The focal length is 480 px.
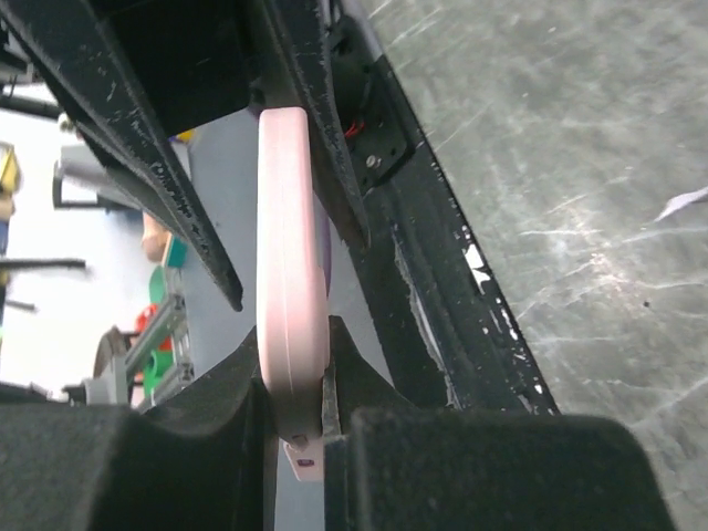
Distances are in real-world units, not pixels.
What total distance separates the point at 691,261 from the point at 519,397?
127 millimetres

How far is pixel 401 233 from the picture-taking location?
41.4cm

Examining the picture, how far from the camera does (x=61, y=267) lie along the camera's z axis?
2.398 meters

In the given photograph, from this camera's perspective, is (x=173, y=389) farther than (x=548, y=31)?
Yes

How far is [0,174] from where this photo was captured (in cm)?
249.3

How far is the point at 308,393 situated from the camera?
9.1cm

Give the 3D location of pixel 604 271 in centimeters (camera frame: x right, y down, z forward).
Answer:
(14.6, 0.4, 28.8)

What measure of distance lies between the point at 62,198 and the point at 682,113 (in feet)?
6.173

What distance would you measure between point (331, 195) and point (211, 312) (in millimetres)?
592

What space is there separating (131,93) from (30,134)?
325.3 cm

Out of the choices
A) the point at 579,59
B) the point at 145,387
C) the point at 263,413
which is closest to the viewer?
the point at 263,413

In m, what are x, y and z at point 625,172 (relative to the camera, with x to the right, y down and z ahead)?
(0.156, -0.054, 0.286)

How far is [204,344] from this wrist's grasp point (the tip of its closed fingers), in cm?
59.4

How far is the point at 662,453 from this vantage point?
0.844 ft

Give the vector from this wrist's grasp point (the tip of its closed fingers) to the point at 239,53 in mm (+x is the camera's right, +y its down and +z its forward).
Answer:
(-24, -91, 13)

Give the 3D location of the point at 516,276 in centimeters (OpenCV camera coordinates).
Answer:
(10.9, 0.7, 33.1)

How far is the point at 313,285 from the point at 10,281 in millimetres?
2743

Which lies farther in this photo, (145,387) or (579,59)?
(145,387)

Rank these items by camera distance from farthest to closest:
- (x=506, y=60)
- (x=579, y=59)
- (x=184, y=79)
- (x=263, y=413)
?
(x=506, y=60), (x=579, y=59), (x=184, y=79), (x=263, y=413)

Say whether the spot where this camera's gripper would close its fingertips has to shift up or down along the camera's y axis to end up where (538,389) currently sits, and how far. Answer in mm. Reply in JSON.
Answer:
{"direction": "down", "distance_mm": 60}

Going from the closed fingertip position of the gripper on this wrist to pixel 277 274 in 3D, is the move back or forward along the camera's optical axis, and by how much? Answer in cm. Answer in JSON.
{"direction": "back", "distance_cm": 5.6}

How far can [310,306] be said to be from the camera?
3.56 inches

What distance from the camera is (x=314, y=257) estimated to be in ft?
0.315

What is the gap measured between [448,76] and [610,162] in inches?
6.18

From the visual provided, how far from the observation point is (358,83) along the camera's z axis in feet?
1.459

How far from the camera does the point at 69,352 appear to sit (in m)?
2.226

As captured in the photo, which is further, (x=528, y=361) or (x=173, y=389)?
(x=173, y=389)
